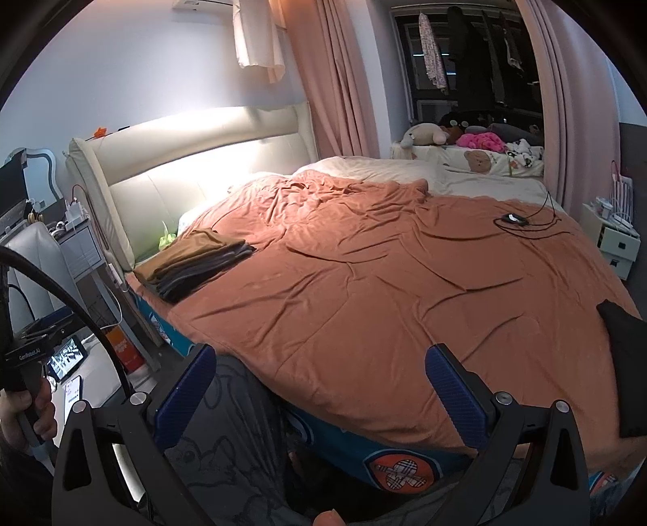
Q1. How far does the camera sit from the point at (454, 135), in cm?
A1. 171.4 centimeters

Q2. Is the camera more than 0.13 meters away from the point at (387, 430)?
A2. Yep

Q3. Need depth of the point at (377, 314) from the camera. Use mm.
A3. 509 millimeters

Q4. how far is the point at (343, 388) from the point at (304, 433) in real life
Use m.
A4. 0.192 meters

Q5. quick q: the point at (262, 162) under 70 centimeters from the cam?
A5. Nope

